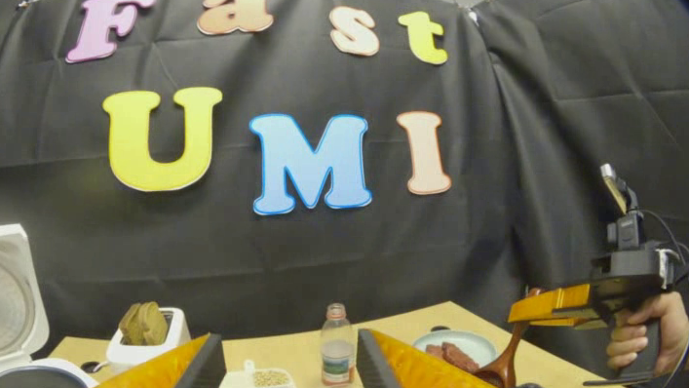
### How much is the distance from the surface at (x=112, y=176) to the surface at (x=258, y=312)?
roughly 635 mm

### The surface at (x=112, y=176) and the surface at (x=442, y=186): which of them is farther from the lens?
the surface at (x=442, y=186)

### Quick check: how far is the surface at (x=459, y=313) from the surface at (x=442, y=186)?
roughly 484 mm

